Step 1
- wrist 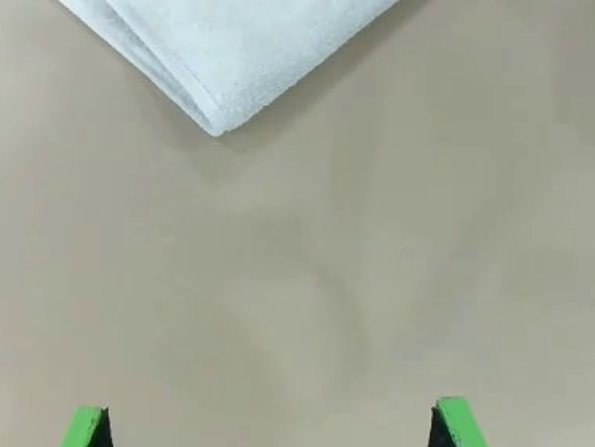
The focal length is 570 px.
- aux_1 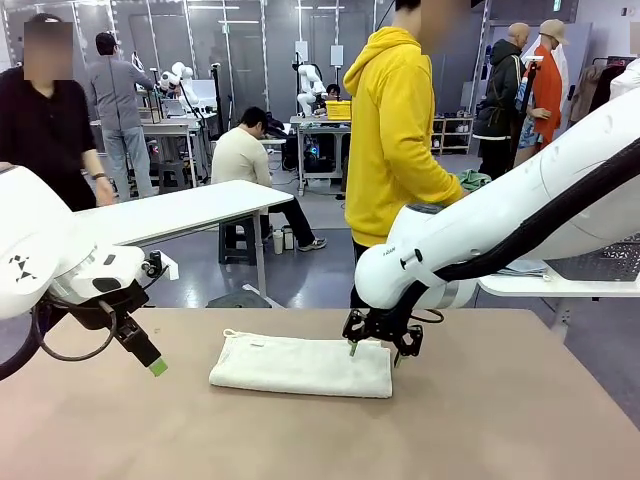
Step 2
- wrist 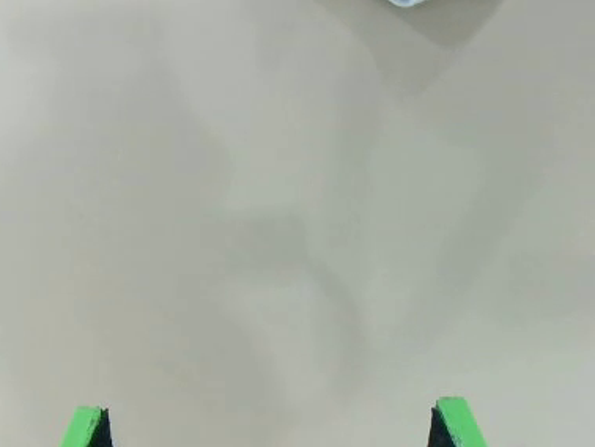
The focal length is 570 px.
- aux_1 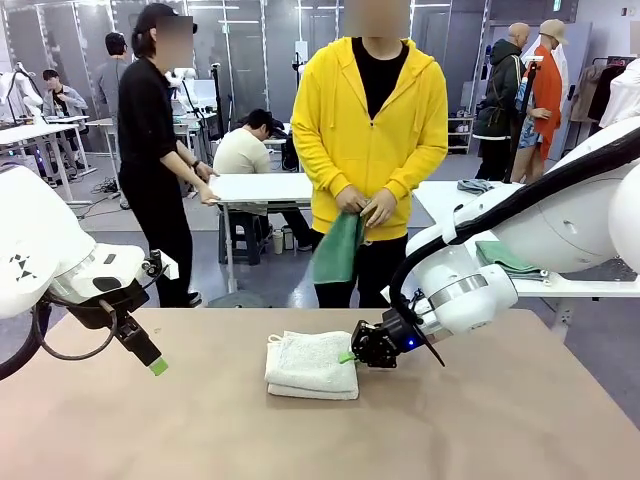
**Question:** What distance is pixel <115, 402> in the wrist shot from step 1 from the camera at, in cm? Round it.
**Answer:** About 27 cm.

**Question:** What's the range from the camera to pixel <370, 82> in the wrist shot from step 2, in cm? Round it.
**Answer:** About 29 cm.

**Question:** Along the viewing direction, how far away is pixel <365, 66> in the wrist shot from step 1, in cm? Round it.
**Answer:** About 29 cm.

